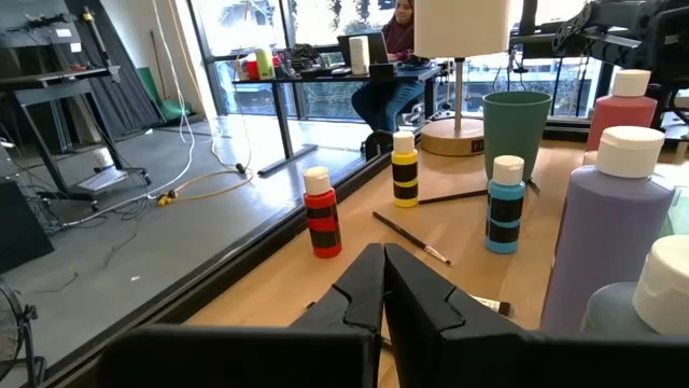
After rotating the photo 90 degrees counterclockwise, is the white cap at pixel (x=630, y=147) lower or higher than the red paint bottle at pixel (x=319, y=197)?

Higher.

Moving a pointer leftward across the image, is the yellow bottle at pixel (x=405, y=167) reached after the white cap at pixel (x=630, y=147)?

Yes.

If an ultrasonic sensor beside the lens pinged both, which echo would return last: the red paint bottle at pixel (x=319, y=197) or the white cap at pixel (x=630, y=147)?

The red paint bottle.

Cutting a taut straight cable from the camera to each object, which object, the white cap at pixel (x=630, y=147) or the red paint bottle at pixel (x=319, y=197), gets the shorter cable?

The white cap.

